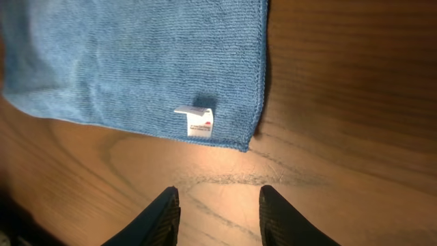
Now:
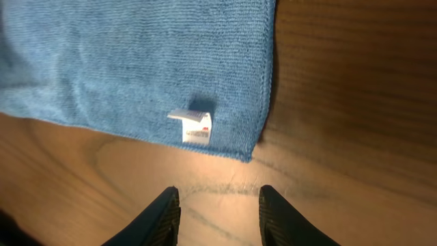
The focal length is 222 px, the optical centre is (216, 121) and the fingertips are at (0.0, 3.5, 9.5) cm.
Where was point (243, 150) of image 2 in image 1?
[241, 141]
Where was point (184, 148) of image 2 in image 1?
[189, 141]
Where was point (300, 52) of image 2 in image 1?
[289, 54]
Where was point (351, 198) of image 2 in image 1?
[340, 184]
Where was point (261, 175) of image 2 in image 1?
[258, 165]
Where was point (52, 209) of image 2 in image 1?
[67, 204]
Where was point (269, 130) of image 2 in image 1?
[264, 123]
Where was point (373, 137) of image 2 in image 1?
[358, 127]
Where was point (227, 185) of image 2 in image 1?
[228, 175]
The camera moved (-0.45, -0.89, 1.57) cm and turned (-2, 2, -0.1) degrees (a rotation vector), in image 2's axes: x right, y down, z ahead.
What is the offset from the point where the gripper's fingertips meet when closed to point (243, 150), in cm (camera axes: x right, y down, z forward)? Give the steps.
In image 1: (241, 141)
Lens distortion: small
Corrected for the turn = (241, 141) rotated by (2, -2, 0.1) degrees = (233, 133)
Shift in y = 133 - 150 = -17 px
Pixels from centre = 133 - 121 = 12 px
Depth = (focal length · move down - pixels from centre · move ahead) / shift = (222 · (-0.89) - 12 · 1.57) / (-17) = (-197.58 - 18.84) / (-17) = -216.42 / (-17) = 12.7 cm
Right of the camera = (x - centre x) · depth / focal length = (243 - 216) · 12.7 / 222 = 1.5 cm
Down from the camera = (y - centre y) · depth / focal length = (150 - 121) · 12.7 / 222 = 1.7 cm
Offset = (right, down, depth) - fingertips = (1.5, 1.7, 12.7) - (0.0, 3.5, 9.5) = (1.5, -1.8, 3.2) cm
Would closing now pinch that exact spot? no
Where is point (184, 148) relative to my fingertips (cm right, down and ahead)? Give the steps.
In image 1: (189, 141)
Lens distortion: small
Corrected for the turn = (189, 141) rotated by (2, -2, 0.1) degrees = (181, 133)
Shift in y = 133 - 148 = -15 px
Pixels from centre = 133 - 121 = 12 px
Depth = (focal length · move down - pixels from centre · move ahead) / shift = (222 · (-0.89) - 12 · 1.57) / (-15) = (-197.58 - 18.84) / (-15) = -216.42 / (-15) = 14.4 cm
Right of the camera = (x - centre x) · depth / focal length = (184 - 216) · 14.4 / 222 = -2.1 cm
Down from the camera = (y - centre y) · depth / focal length = (148 - 121) · 14.4 / 222 = 1.8 cm
Offset = (right, down, depth) - fingertips = (-2.1, 1.8, 14.4) - (0.0, 3.5, 9.5) = (-2.1, -1.7, 4.9) cm
Would closing now pinch that exact spot? no
